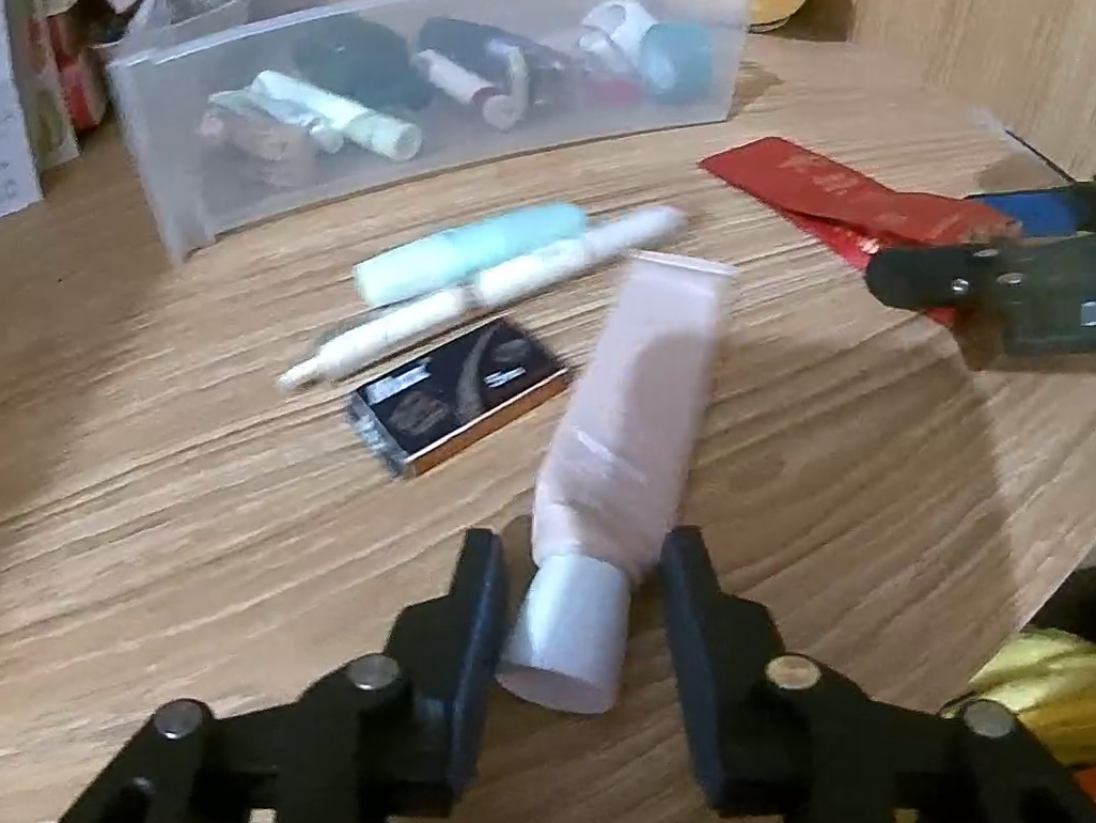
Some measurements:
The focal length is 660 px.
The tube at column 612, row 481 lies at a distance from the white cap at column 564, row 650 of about 0.042 m.
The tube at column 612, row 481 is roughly 0.030 m across.
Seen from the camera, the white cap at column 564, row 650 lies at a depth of 0.100 m.
